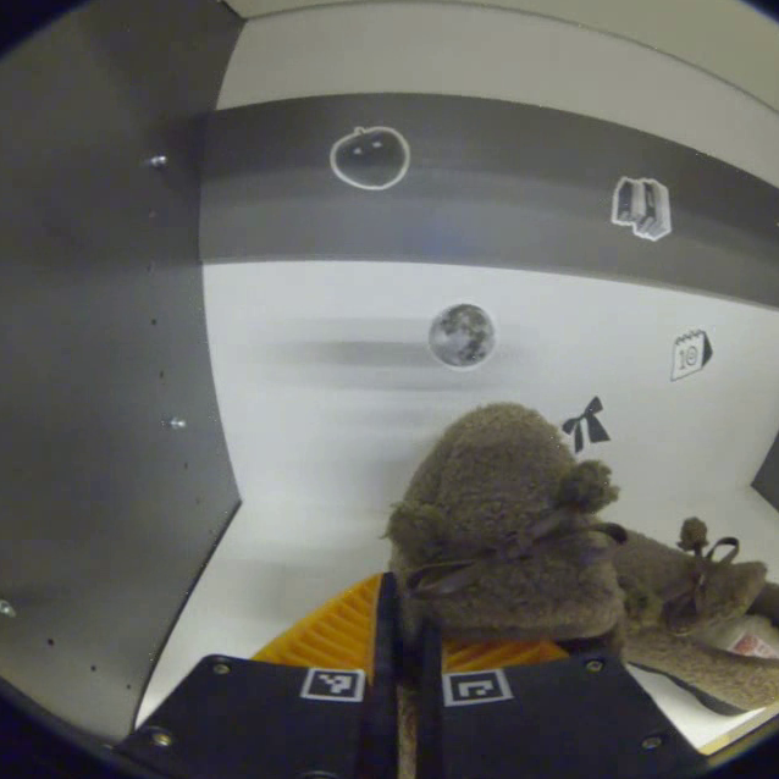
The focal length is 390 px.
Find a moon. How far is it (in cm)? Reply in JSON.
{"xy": [462, 335], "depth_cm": 22.9}
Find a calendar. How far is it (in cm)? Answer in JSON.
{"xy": [690, 354], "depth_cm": 22.6}
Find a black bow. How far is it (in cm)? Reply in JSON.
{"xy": [592, 424], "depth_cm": 25.2}
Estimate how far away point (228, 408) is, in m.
0.255
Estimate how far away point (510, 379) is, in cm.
24.0
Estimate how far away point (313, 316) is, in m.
0.227
